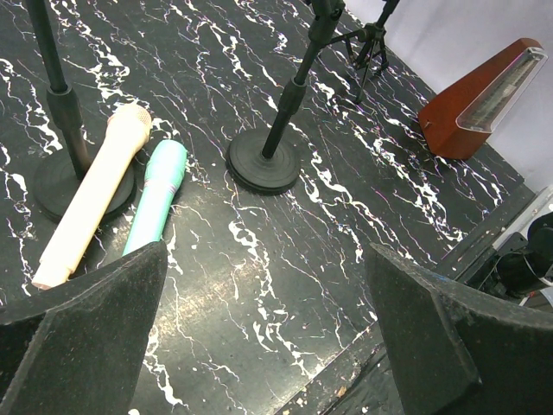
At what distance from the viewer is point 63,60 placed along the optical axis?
0.485m

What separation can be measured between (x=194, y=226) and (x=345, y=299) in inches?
8.17

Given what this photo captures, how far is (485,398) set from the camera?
0.071 m

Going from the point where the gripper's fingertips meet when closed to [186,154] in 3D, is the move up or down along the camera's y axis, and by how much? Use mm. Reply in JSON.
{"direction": "up", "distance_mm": 89}

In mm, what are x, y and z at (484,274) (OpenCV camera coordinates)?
(323, 97, 506)

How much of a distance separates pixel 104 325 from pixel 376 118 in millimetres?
617

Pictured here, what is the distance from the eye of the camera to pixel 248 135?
0.493 m

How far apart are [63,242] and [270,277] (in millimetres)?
223

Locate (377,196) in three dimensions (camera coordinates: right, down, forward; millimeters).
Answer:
(166, -21, 526)

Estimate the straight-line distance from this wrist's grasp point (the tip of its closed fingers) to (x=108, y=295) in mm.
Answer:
69

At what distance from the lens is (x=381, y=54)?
2.247ft

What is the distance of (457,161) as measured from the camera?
2.064 ft

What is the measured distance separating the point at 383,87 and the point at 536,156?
32.8 cm

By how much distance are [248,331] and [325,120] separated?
0.373 meters

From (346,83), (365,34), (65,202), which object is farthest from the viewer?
(346,83)

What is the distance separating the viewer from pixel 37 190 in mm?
368

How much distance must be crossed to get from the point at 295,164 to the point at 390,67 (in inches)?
15.95

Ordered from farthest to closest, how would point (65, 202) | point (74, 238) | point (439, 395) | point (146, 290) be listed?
1. point (65, 202)
2. point (74, 238)
3. point (146, 290)
4. point (439, 395)

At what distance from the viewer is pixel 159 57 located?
0.543 metres

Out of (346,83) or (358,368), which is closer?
(358,368)

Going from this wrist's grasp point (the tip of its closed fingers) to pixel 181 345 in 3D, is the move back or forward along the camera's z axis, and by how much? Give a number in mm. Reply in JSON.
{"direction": "forward", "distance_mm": 196}

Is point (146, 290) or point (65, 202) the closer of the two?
point (146, 290)

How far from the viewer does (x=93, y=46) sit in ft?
1.694

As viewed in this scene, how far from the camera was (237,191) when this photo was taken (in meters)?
0.457

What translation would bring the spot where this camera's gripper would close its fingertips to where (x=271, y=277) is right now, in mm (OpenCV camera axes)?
(4, 63, 261)

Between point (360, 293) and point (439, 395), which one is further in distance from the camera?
point (360, 293)

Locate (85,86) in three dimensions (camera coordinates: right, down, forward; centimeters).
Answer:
(-26.0, -17.4, 47.3)
